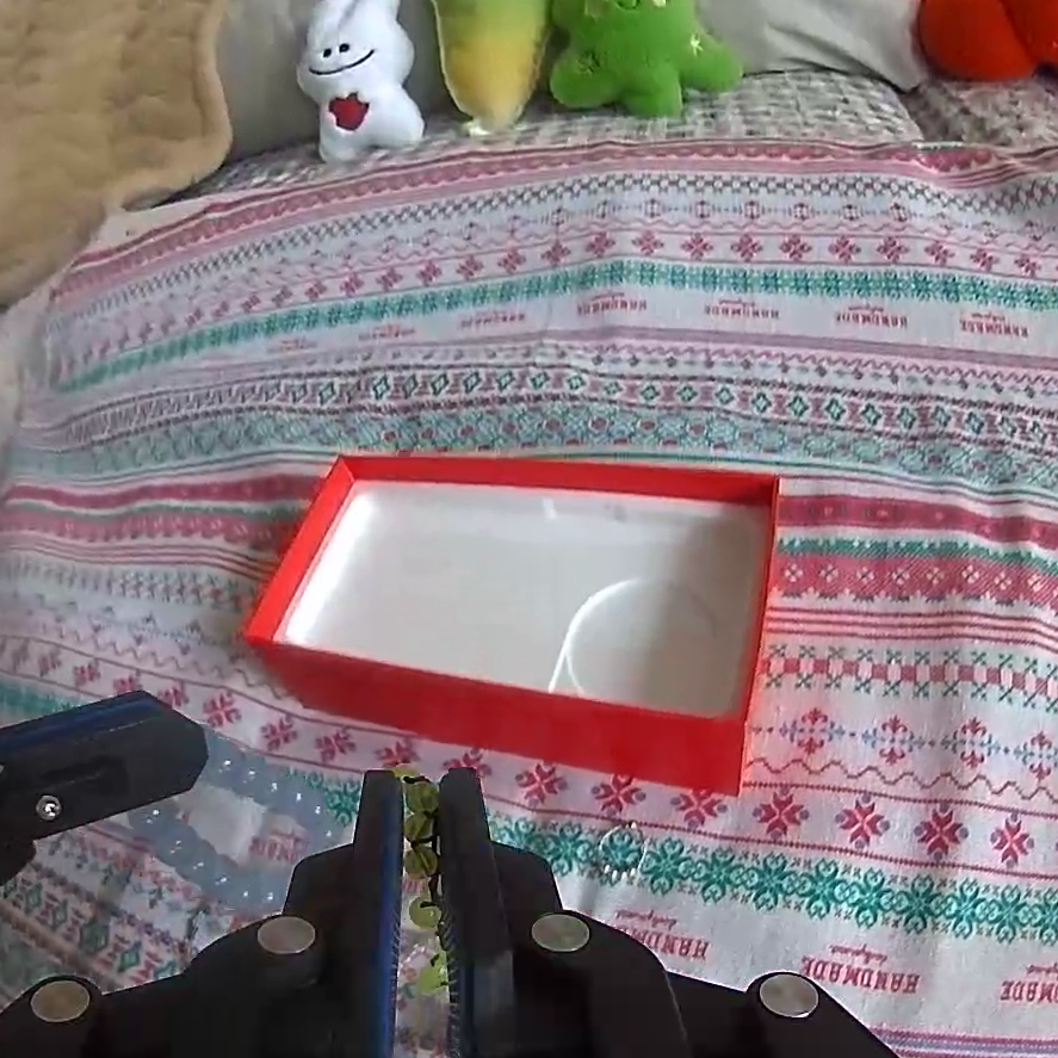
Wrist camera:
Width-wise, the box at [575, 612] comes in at 10.7cm.
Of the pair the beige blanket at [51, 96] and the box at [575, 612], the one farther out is the beige blanket.
